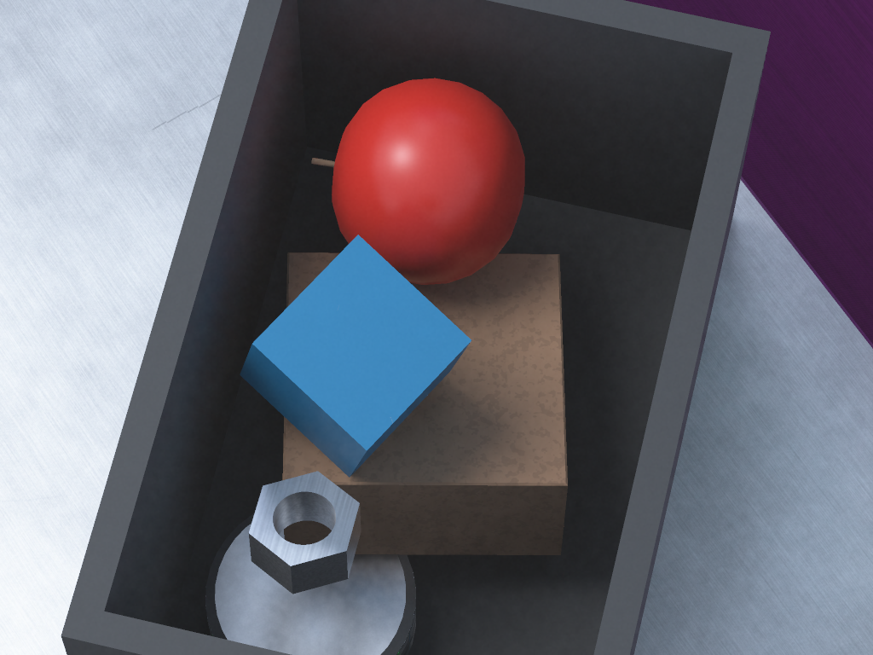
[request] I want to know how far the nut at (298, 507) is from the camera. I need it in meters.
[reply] 1.31 m
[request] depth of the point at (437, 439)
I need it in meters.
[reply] 1.32 m
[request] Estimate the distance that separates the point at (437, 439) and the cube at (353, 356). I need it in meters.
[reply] 0.08 m
